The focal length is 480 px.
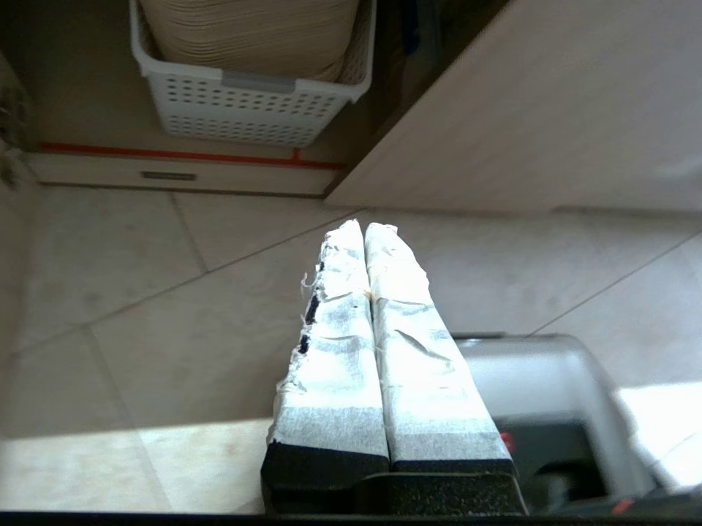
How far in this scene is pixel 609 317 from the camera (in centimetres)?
94.0

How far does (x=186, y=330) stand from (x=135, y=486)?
22.3 centimetres

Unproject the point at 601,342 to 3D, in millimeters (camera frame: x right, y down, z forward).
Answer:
(475, 153, 922)

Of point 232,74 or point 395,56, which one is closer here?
point 232,74

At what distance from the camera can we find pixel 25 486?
58.8 cm

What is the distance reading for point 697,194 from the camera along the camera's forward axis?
0.760 metres

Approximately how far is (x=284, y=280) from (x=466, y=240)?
341 mm

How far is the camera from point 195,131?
2.070 feet

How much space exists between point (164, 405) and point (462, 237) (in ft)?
1.864

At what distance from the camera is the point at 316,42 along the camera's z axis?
522 millimetres

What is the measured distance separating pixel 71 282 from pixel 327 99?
436 millimetres

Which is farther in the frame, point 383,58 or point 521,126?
point 383,58

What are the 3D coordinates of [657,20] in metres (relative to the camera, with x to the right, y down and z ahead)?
(0.207, -0.164, 0.331)

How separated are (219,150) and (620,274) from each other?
803mm

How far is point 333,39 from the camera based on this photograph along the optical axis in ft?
1.745

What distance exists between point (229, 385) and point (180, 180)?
12.02 inches

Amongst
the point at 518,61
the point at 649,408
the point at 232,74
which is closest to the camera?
the point at 518,61

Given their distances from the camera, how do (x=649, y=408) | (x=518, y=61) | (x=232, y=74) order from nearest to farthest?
(x=518, y=61)
(x=232, y=74)
(x=649, y=408)

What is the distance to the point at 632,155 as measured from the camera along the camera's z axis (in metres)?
0.598

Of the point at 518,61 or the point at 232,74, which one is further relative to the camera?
the point at 232,74

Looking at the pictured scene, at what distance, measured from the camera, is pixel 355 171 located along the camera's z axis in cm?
59.8

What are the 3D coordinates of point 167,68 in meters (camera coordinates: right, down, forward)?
(-0.184, -0.195, 0.465)

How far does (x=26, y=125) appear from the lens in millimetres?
547
